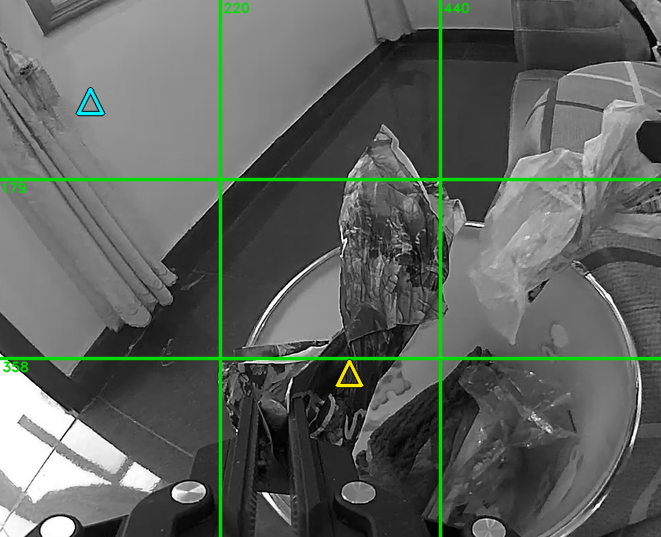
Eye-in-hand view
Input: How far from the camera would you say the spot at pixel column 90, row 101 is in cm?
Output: approx. 91.5 cm
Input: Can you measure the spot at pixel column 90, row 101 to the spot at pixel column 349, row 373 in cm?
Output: approx. 110.6 cm
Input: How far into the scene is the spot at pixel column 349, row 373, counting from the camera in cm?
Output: approx. 12.8 cm
